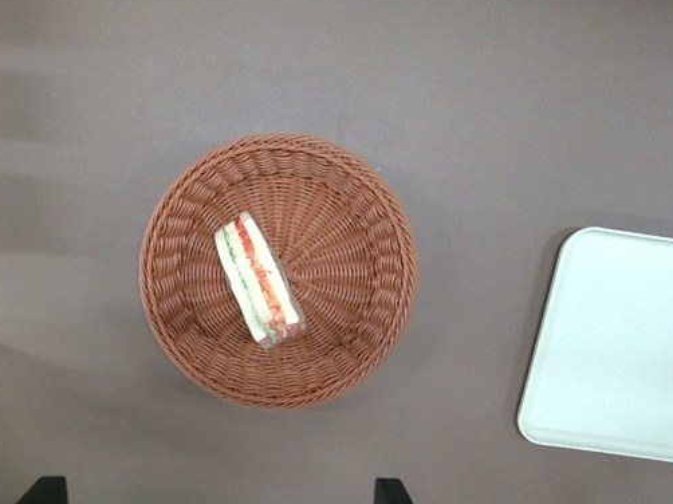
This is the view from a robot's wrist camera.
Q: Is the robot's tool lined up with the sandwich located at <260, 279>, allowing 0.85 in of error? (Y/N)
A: N
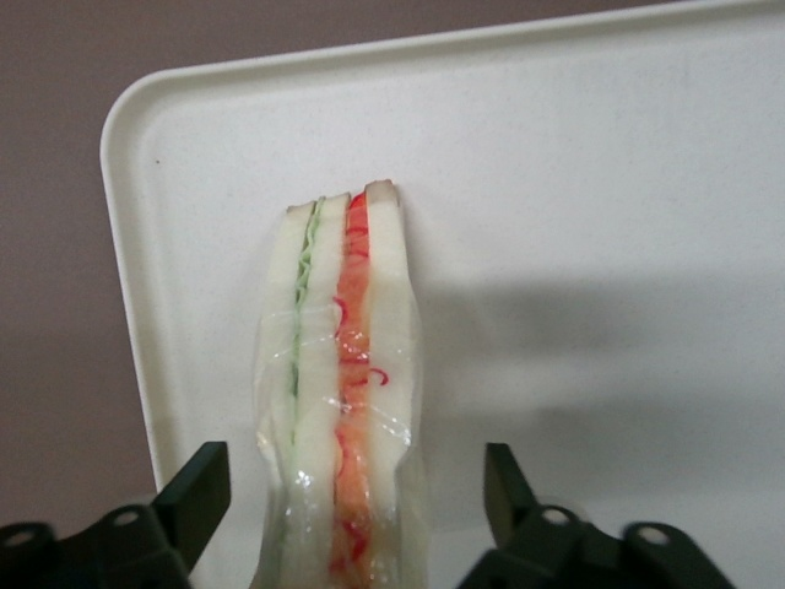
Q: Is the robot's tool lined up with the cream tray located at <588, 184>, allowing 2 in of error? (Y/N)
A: N
